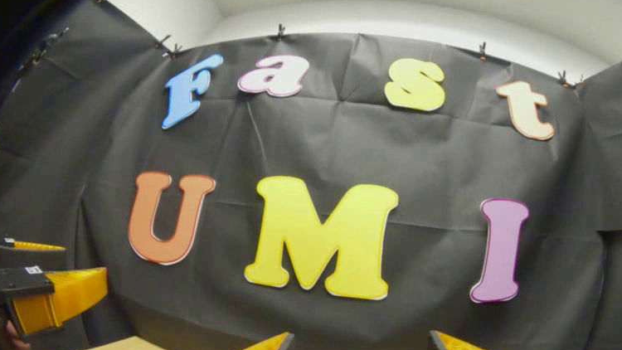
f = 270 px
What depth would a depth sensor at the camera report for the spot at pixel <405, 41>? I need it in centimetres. 91.8 centimeters.
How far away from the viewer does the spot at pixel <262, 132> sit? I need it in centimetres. 77.1 centimeters.
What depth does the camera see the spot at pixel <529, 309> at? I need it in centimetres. 45.4 centimeters.
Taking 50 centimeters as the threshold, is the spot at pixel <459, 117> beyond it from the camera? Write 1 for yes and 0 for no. 1
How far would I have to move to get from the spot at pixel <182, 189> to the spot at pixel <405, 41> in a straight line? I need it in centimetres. 100.2 centimeters.
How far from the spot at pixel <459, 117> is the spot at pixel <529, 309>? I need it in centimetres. 69.7 centimeters.
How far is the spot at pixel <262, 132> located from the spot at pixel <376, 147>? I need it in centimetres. 33.0 centimeters.
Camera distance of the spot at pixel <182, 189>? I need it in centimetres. 71.5 centimeters.
